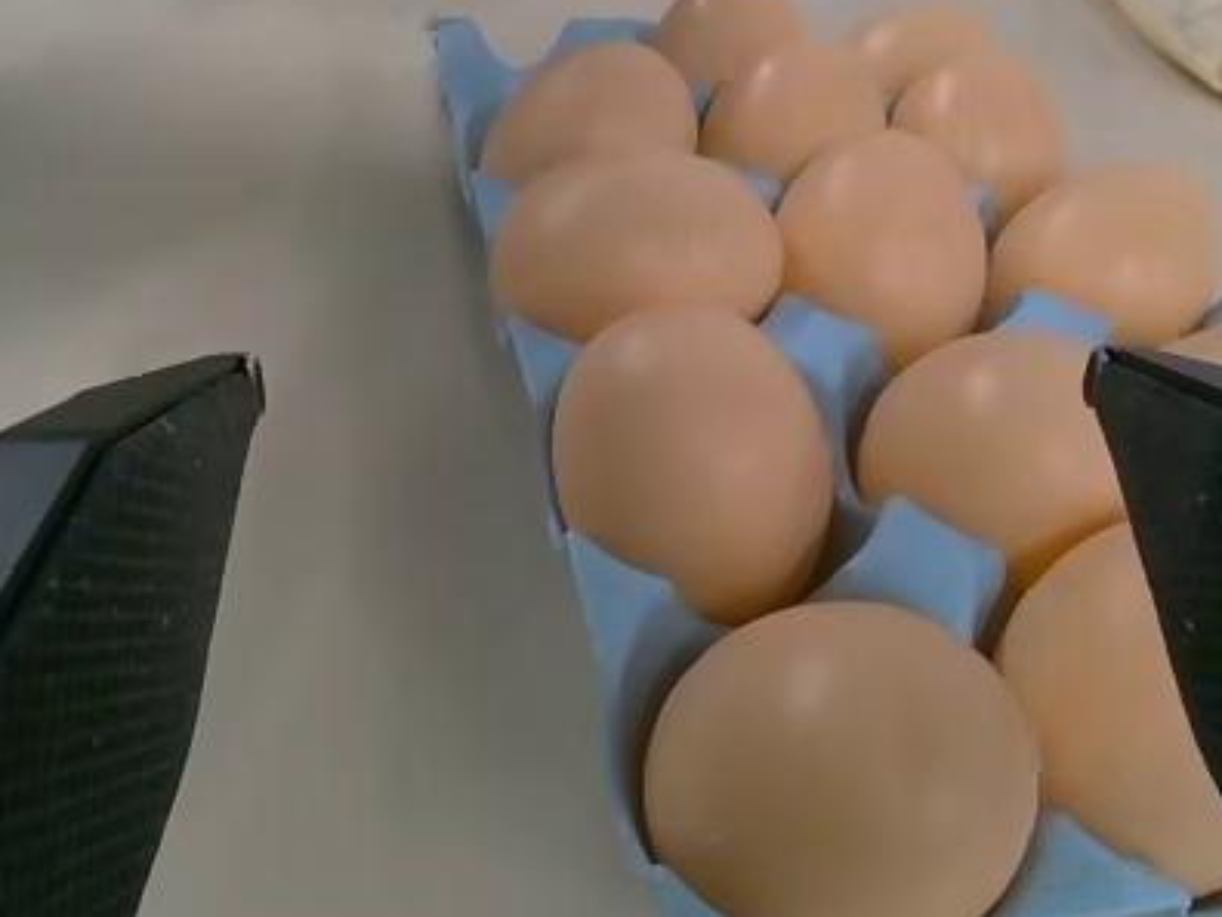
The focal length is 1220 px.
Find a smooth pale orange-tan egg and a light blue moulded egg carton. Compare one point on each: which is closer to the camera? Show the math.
Smooth pale orange-tan egg: pixel (843, 767), depth ≈ 13.6 cm
Light blue moulded egg carton: pixel (899, 557), depth ≈ 16.7 cm
Depths: 13.6 < 16.7
Answer: smooth pale orange-tan egg
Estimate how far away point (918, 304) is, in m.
0.212
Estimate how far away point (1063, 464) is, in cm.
17.6
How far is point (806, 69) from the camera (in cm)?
25.8
